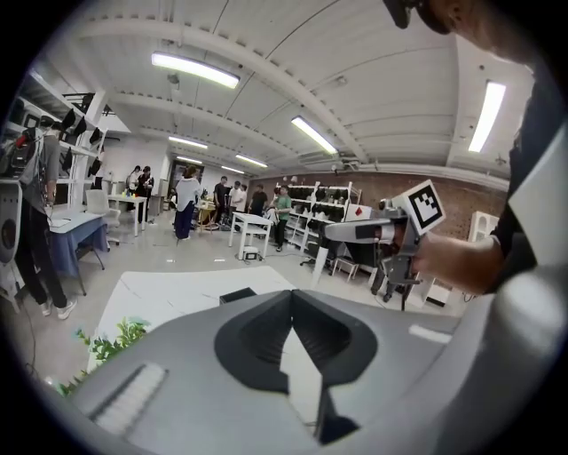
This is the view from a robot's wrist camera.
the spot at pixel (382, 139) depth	2.07 meters
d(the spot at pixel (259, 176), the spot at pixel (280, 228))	3.15 meters
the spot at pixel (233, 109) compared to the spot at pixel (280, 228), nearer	the spot at pixel (233, 109)
